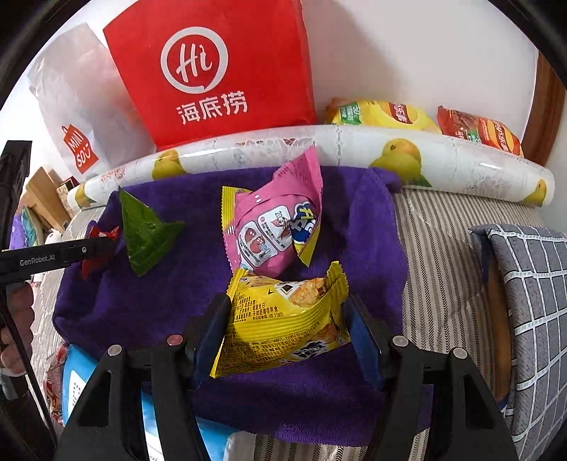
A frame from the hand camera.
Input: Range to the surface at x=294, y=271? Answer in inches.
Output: ~6.5 in.
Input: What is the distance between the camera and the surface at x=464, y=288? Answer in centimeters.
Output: ~14.0 cm.
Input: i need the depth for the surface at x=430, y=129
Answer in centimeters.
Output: ~21.6 cm.
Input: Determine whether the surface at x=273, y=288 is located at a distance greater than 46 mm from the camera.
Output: Yes.
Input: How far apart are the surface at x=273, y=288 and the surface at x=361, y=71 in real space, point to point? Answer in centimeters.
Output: ~32.7 cm.
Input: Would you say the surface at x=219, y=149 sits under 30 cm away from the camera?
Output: Yes.
